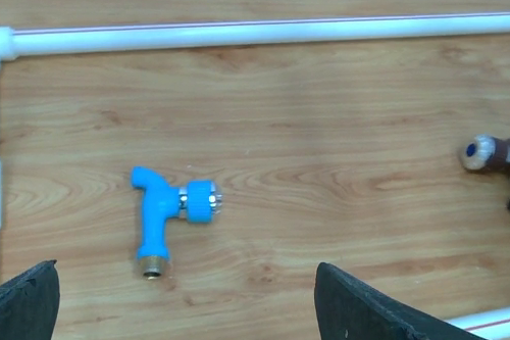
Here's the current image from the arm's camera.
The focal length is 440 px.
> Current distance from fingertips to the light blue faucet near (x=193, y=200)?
Approx. 9.3 in
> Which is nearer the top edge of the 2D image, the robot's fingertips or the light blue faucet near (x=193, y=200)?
The light blue faucet near (x=193, y=200)
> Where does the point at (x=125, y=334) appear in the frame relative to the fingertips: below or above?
Below
